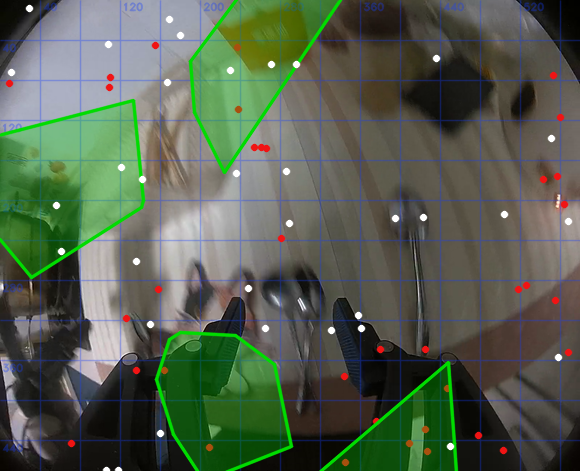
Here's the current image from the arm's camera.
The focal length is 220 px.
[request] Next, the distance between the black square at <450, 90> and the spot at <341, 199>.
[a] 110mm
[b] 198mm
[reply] b
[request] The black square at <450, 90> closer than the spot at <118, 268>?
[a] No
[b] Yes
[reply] b
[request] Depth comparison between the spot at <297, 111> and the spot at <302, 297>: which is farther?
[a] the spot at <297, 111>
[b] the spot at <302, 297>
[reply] a
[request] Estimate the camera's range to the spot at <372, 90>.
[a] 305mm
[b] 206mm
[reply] b
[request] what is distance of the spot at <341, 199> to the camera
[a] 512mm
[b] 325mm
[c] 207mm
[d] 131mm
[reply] c
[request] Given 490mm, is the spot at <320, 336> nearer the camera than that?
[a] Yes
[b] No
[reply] a
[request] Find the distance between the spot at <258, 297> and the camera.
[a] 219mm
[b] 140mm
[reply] a
